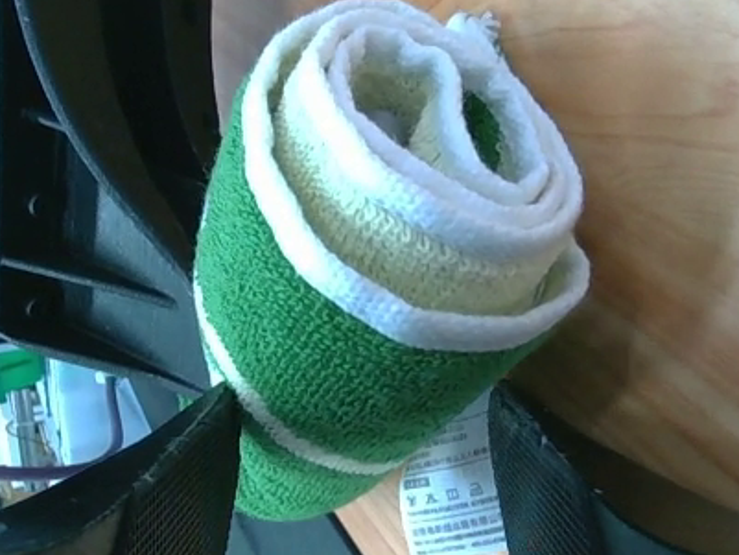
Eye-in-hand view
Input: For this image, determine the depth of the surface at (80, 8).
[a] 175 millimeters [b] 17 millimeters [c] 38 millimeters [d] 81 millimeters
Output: a
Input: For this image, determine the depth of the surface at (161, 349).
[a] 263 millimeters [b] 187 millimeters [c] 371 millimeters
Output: b
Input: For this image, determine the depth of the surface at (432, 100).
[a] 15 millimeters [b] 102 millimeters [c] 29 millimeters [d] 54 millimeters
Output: b
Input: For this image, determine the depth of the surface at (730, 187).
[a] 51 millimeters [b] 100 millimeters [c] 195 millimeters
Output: b
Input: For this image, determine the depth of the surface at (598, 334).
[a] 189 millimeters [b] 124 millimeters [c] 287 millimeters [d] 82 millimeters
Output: b
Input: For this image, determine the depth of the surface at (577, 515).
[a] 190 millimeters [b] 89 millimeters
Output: b
